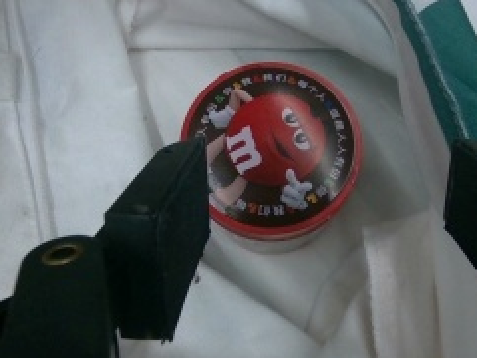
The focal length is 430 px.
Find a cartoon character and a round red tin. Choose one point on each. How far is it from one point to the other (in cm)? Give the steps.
Cartoon character: at (273, 142), depth ≈ 14.9 cm
Round red tin: at (273, 116), depth ≈ 15.3 cm
Gap in the image plane ≈ 0.9 cm
Depth gap = 15.3 − 14.9 = 0.4 cm
Straight-line distance = √(gap in the image plane² + depth gap²) = √(0.9² + 0.4²) = 1.0 cm
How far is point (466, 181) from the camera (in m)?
0.092
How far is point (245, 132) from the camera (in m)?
0.150
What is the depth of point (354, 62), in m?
0.246
